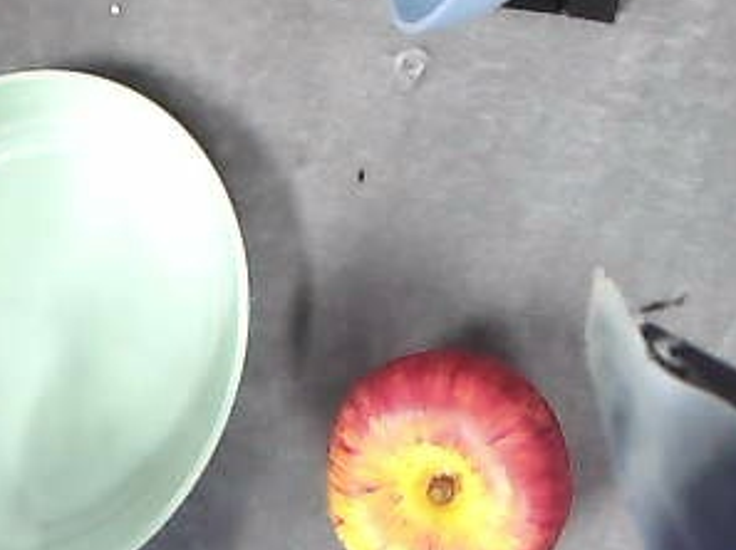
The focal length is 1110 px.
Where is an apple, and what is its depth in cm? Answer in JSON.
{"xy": [447, 447], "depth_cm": 31.2}
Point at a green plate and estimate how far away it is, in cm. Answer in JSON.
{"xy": [28, 261], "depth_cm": 44.8}
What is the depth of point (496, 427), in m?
0.309
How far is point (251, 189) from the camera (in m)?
0.421
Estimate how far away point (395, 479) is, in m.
0.314
